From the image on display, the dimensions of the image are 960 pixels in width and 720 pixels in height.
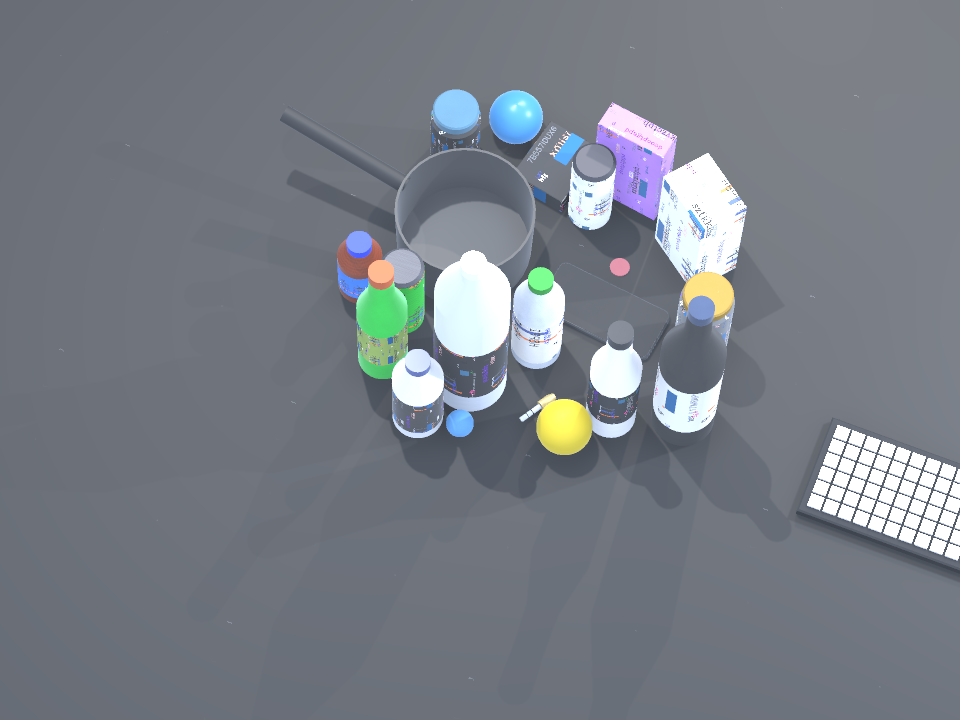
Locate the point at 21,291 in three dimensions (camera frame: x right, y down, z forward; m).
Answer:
(-0.558, -0.083, 4.043)

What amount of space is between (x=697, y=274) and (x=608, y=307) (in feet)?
0.538

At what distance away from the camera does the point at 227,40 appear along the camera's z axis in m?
4.196

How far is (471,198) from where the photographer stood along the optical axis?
4.102 metres

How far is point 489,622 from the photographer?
387.3 cm

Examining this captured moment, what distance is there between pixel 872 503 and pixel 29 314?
1040mm

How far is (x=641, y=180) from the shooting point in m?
4.028

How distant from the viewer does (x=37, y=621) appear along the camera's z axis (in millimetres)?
3864

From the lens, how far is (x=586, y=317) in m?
4.032

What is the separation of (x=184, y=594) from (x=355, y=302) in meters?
0.426

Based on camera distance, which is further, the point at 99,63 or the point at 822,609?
the point at 99,63

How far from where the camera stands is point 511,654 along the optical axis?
3.856 metres

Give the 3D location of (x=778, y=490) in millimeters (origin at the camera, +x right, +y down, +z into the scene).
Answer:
(355, 155, 3949)

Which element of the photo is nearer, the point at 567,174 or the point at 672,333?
the point at 672,333

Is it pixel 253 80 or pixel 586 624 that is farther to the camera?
pixel 253 80

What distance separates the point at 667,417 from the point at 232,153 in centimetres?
65.6

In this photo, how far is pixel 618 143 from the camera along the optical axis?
3.982 metres
